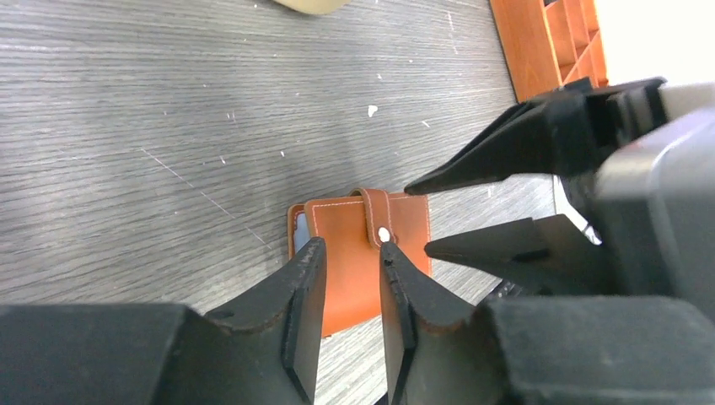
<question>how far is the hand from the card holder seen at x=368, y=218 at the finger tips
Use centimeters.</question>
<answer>6.0 cm</answer>
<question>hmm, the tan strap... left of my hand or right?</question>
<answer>right</answer>
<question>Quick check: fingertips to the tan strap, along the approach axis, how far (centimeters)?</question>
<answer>5.8 cm</answer>
